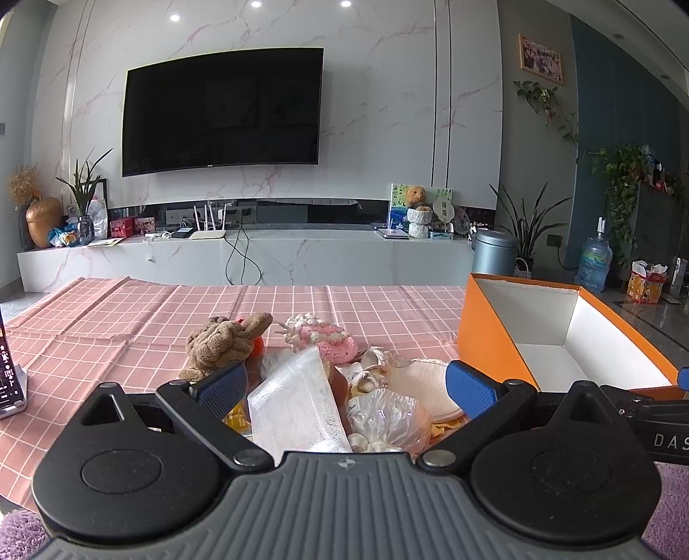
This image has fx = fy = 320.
(1) Of the wall TV seen at (224, 112) and the brown plush toy seen at (224, 343), which is a longer way from the camera?
Solution: the wall TV
(2) Estimate how far from the lens the marble TV bench seen at (259, 254) is.
Solution: roughly 1.63 metres
(3) When you look at this picture and think about how far things are from the camera, which would you say is nearer, the pink checked tablecloth seen at (129, 319) or the white gauze packet seen at (297, 405)?
Solution: the white gauze packet
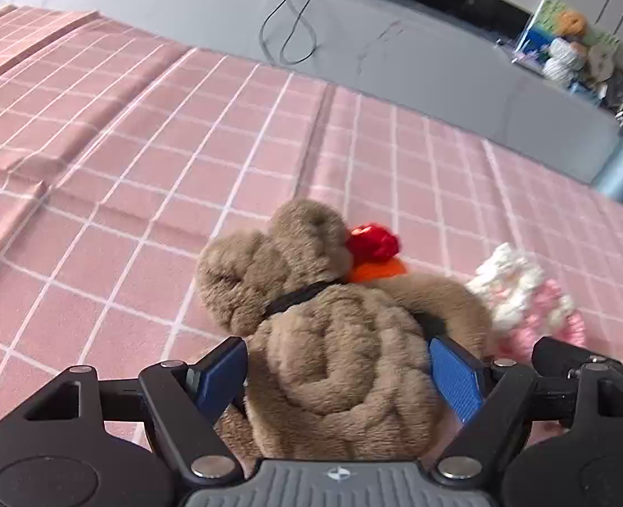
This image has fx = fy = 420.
(4) Of the pink checked cloth seen at (83, 183) and the spot at pixel (616, 71), which is a longer way from the camera?
Solution: the spot at pixel (616, 71)
(5) Estimate how far from the lens the brown braided plush toy seen at (336, 347) is.
Solution: roughly 0.15 metres
(6) When you look at this picture and think about how far things are from the camera, which would you say is nearer, the spot at pixel (249, 429) or the spot at pixel (71, 142)?
Solution: the spot at pixel (249, 429)
